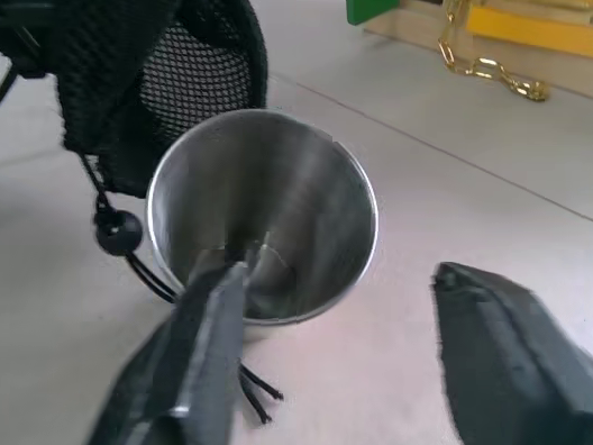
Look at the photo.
real distance the surface at <510, 171> to the surface at <262, 81>: 156 millimeters
nearer of the surface at <127, 221> and the surface at <510, 171>: the surface at <127, 221>
the surface at <486, 253> z distance from camera: 204 millimeters
